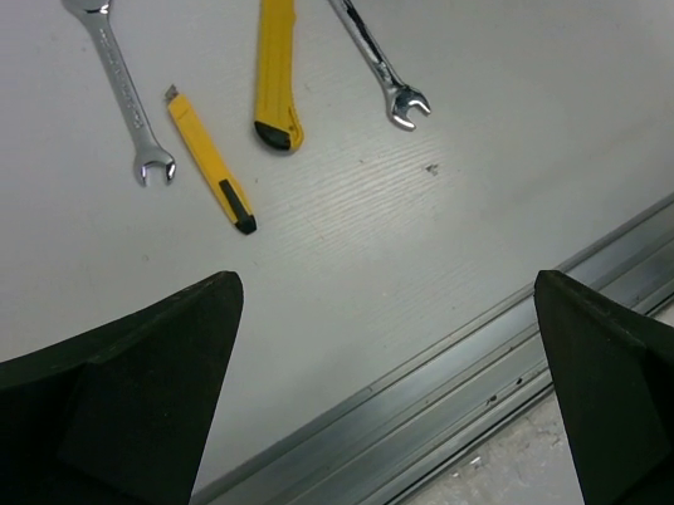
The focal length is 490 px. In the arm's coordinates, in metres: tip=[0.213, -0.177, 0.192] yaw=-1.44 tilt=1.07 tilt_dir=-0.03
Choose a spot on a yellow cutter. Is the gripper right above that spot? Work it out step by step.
Yellow cutter: at (228, 191)
Going straight down, the gripper lands at: (319, 296)
Offset right in the image ≈ -0.061 m
Offset up in the image ≈ 0.067 m
Image right, in the arm's axes = (cos(yaw), sin(yaw)) = (cos(-1.44), sin(-1.44)) = (0.130, -0.991)
Image up, in the arm's axes = (-sin(yaw), cos(yaw)) = (0.991, 0.130)
Move = offset right × image right + offset up × image up = -0.061 × (0.130, -0.991) + 0.067 × (0.991, 0.130) = (0.058, 0.069) m
Goal = tip + move = (0.213, -0.177) + (0.058, 0.069) = (0.271, -0.108) m
Distance to move = √(0.058² + 0.069²) = 0.090 m
Lined up (within 0.02 m)? 0.090 ≥ 0.02, so no
